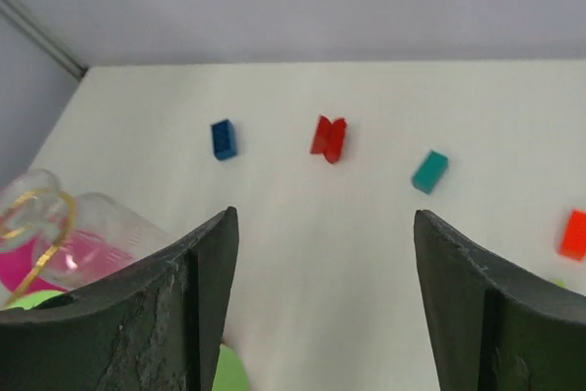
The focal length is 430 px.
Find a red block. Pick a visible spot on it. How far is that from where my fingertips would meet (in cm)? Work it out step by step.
Where the fingertips would meet: pixel (325, 217), depth ≈ 14.9 cm
Red block: pixel (581, 220), depth ≈ 47.4 cm
Forward = object depth − fingertip depth = 47.4 − 14.9 = 32.5 cm
Right of the fingertips ≈ 27.8 cm
Down from the fingertips ≈ 4.9 cm
Total distance = √(forward² + right² + down²) = √(32.5² + 27.8² + 4.9²) = 43.0 cm
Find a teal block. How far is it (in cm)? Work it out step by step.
Pixel: (433, 165)
Edges: (418, 189), (441, 155)
Size in pixels = √((441 − 418)² + (189 − 155)²) = 41 px
Physical size ≈ 5.5 cm
Distance from the camera = focal length × physical size / size in pixels = 430 × 5.5 / 41 = 57.7 cm
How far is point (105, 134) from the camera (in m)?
0.785
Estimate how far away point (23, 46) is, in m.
0.834
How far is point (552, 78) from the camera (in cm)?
60.7
